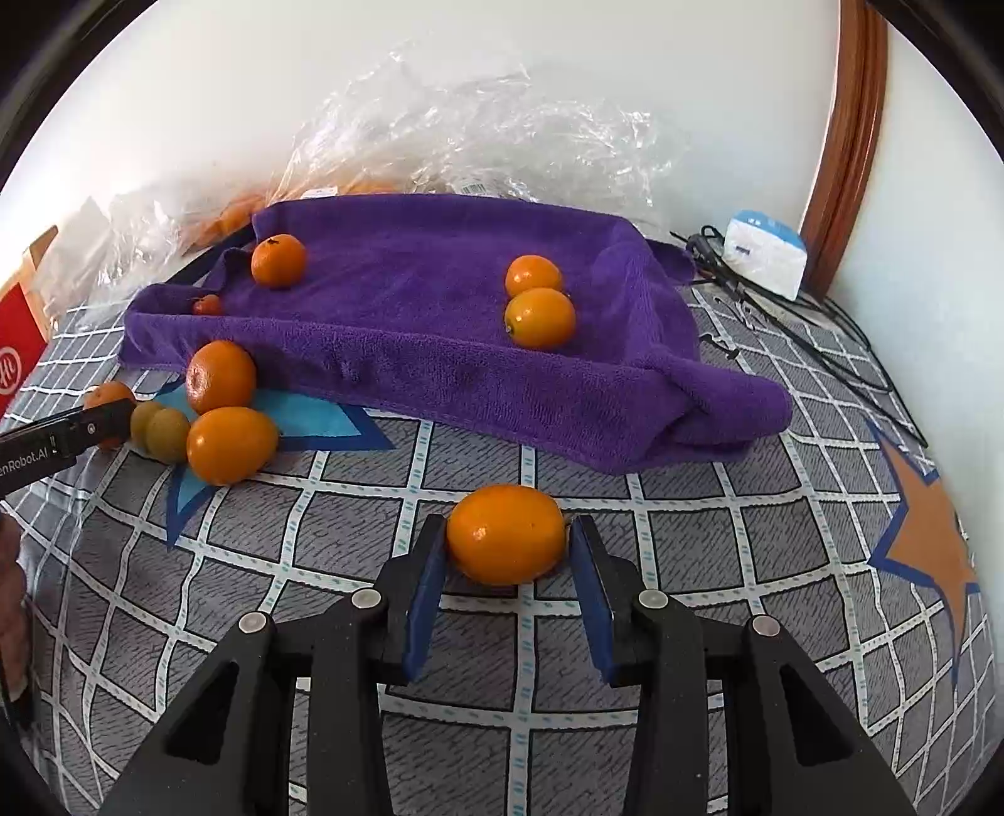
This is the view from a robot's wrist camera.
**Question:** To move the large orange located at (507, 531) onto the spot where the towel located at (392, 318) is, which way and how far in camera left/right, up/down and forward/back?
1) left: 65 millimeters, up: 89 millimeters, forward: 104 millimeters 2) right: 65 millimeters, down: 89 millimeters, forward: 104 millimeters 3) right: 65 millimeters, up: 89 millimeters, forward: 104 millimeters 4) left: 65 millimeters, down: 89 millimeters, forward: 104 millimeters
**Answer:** 1

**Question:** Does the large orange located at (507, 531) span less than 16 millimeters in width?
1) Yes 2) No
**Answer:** 2

